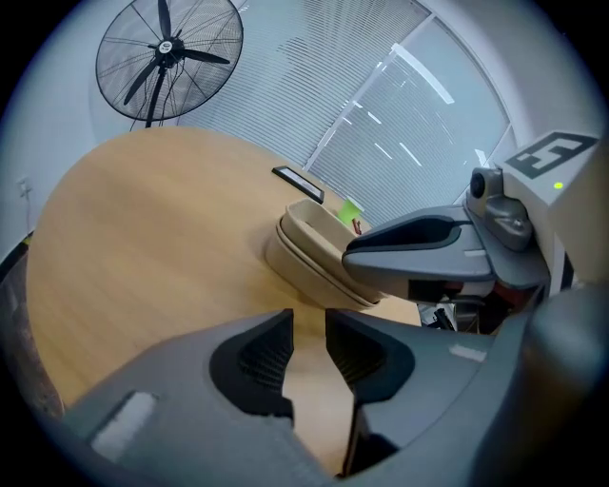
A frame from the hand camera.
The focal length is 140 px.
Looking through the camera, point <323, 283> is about 0.152 m away.
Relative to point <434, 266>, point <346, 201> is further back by 0.374 m.
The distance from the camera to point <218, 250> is 0.141 m.
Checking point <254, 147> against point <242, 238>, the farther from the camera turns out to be point <254, 147>.
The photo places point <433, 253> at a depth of 0.072 m.
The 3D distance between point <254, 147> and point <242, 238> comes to 0.558 m.
